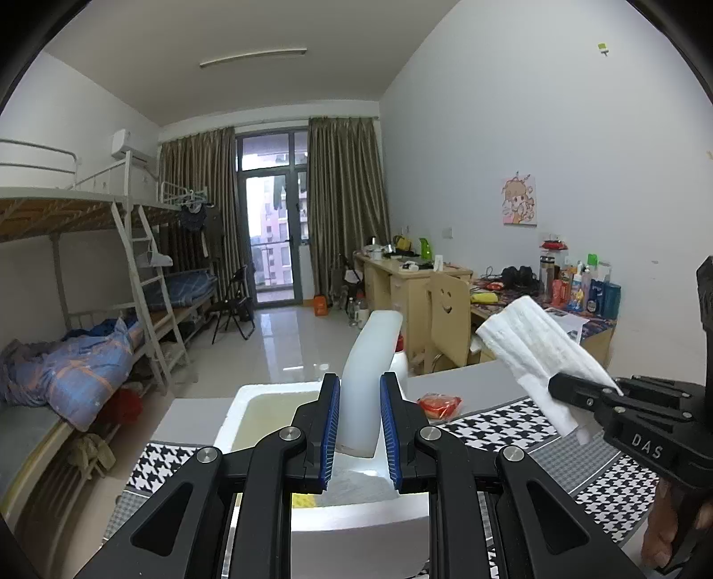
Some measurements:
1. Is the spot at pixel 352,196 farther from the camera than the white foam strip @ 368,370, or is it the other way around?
spot at pixel 352,196
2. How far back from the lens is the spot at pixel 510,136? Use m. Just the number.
1.24
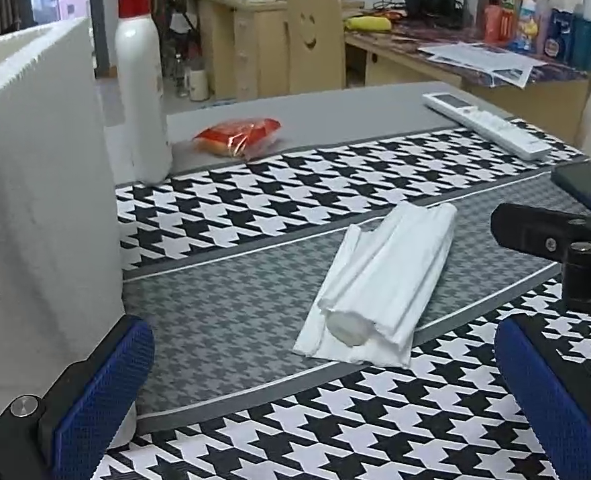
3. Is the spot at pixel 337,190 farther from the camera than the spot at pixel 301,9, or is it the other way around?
spot at pixel 301,9
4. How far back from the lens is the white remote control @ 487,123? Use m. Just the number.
0.43
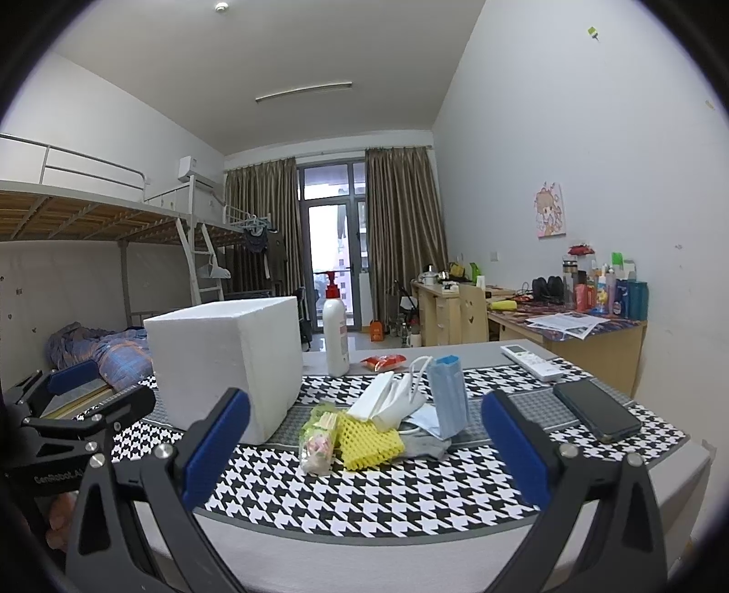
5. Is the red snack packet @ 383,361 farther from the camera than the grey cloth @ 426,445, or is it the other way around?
red snack packet
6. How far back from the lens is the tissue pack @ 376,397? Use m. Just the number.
0.36
